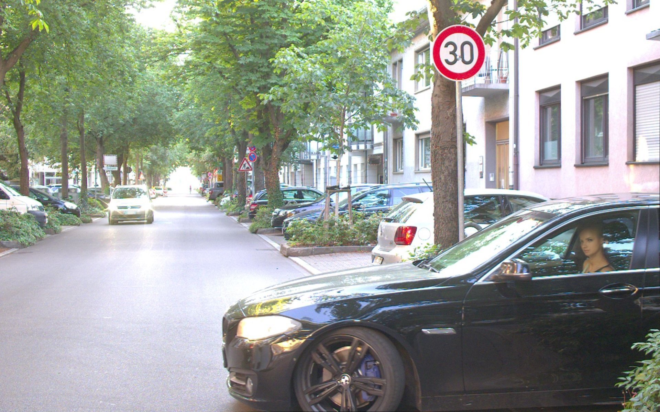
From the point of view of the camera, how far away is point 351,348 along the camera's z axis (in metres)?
7.53

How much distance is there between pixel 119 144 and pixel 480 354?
73011mm

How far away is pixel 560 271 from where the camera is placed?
886cm

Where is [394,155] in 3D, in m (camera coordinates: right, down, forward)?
(3.28, -2.29, 57.91)

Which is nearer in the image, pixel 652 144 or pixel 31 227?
pixel 652 144

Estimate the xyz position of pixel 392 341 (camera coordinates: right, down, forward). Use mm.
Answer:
(406, 869, 7361)

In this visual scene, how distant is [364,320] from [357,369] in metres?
0.35

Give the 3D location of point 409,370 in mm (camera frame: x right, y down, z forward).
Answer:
(513, 1057, 7412)

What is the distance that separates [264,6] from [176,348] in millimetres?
28514

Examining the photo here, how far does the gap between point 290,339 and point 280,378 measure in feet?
0.82

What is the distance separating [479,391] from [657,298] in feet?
4.02

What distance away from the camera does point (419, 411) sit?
24.3 feet

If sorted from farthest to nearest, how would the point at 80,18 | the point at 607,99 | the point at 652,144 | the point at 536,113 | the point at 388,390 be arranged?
the point at 80,18
the point at 536,113
the point at 607,99
the point at 652,144
the point at 388,390

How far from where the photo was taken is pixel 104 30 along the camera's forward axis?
35.8m

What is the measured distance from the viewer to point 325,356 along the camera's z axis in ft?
23.9

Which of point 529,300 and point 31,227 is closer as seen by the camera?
point 529,300

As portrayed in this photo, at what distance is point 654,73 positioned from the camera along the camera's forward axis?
75.6 ft

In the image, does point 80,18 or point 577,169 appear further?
point 80,18

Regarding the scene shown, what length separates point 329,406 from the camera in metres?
7.35

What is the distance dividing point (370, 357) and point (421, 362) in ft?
1.13

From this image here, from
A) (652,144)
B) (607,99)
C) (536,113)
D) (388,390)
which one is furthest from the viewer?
(536,113)

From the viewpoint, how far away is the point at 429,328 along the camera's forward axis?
283 inches

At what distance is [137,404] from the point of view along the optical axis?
8202 mm
